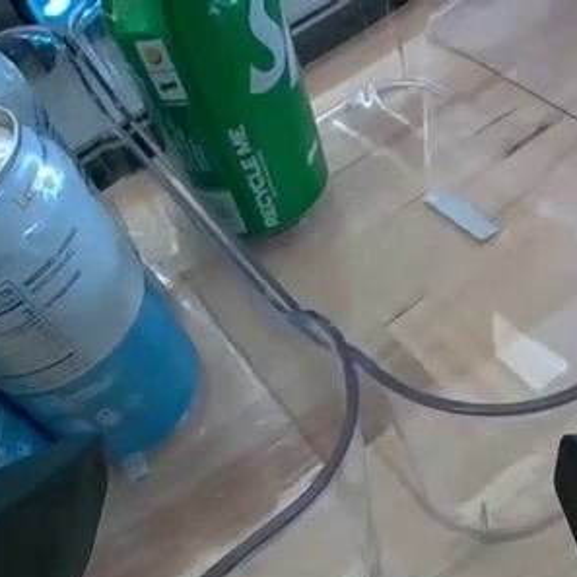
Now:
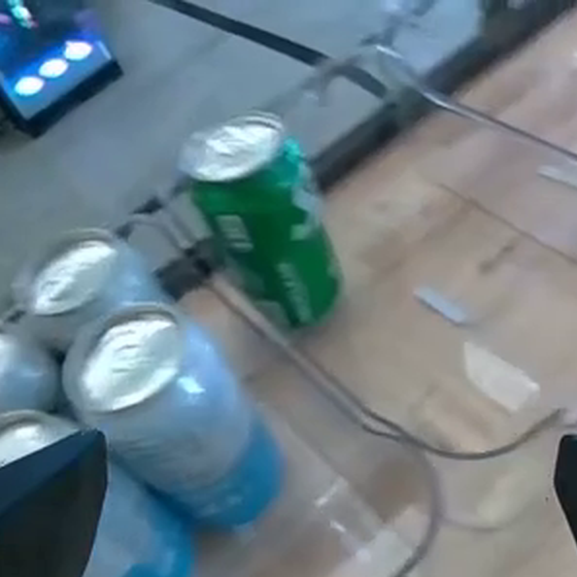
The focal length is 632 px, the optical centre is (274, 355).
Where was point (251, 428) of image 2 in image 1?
[139, 316]
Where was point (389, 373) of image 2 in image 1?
[360, 276]
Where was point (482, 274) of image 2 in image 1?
[502, 158]
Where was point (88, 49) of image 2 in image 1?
out of view
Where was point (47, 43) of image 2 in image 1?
out of view
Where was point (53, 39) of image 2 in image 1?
out of view
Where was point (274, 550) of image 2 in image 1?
[171, 493]
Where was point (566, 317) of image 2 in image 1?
out of view
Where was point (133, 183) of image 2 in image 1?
hidden
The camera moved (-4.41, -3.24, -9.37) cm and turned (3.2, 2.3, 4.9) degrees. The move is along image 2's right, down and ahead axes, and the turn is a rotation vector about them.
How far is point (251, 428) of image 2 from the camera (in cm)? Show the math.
Match in image 1: (139, 316)
Lens distortion: small
Without the rotation = (139, 316) rotated by (-3.2, -2.3, -4.9) degrees = (111, 364)
Shift in x = 111 - 251 = -140 px
Pixels from centre = 111 - 274 = -163 px
Depth = (focal length * move right - pixels from centre * move ahead) / shift = (632 * (-4.41) - (-163) * (-9.37)) / (-140) = (-2787.12 - 1527.31) / (-140) = -4314.43 / (-140) = 30.8 cm
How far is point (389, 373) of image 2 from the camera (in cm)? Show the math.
Match in image 1: (360, 276)
Lens distortion: small
Without the rotation = (360, 276) rotated by (-3.2, -2.3, -4.9) degrees = (328, 306)
Shift in y = 306 - 373 = -67 px
Pixels from centre = 306 - 355 = -49 px
Depth = (focal length * move down - pixels from centre * move ahead) / shift = (632 * (-3.24) - (-49) * (-9.37)) / (-67) = (-2047.68 - 459.13) / (-67) = -2506.81 / (-67) = 37.4 cm
